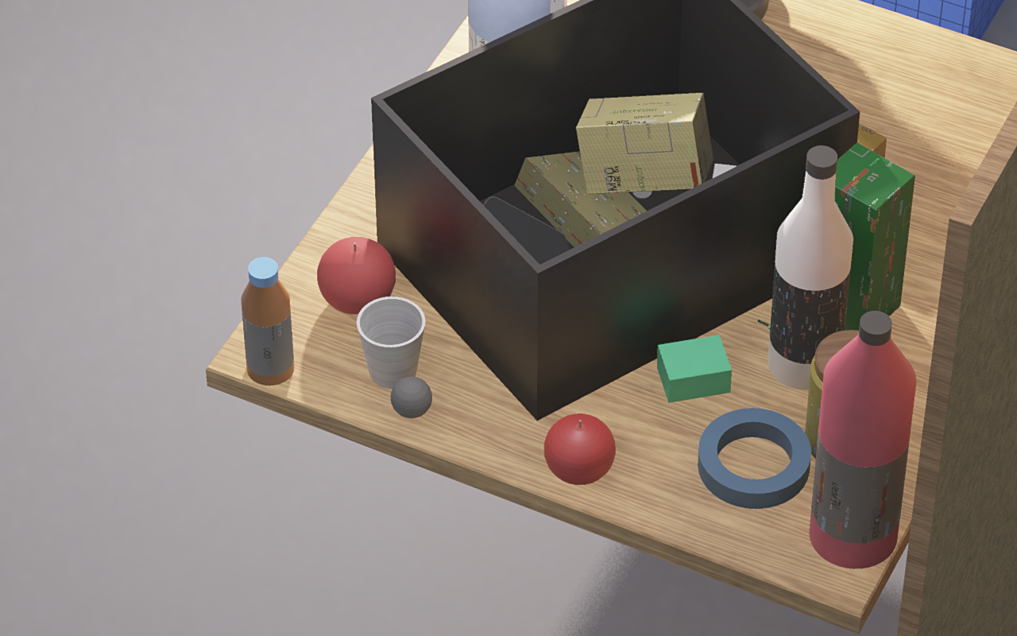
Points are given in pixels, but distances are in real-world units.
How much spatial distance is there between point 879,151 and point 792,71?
0.567ft

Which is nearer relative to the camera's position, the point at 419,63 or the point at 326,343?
the point at 326,343

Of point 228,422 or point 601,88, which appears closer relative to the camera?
point 601,88

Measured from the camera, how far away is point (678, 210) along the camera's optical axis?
3.603 meters

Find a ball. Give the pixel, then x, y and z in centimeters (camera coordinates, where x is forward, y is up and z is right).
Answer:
[411,397], at (366.4, -8.1, -9.9)

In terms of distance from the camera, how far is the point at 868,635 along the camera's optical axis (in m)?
4.368

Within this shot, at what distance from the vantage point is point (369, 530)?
4481mm

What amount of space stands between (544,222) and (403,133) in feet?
0.890

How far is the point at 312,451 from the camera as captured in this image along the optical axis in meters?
4.568

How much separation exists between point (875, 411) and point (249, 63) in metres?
1.861

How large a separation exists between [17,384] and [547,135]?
1046 millimetres

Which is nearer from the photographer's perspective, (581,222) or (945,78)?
(581,222)

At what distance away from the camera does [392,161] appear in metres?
3.723

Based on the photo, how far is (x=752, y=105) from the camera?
3.856 meters

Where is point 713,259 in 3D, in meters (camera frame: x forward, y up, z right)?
(3.695, 0.060, 0.209)

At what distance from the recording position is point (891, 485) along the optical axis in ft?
11.413

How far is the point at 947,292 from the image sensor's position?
3.135 metres

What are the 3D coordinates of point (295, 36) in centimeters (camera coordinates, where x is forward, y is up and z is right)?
(508.9, 39.6, -30.0)

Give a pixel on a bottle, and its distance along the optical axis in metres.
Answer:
[267,324], 3.657 metres
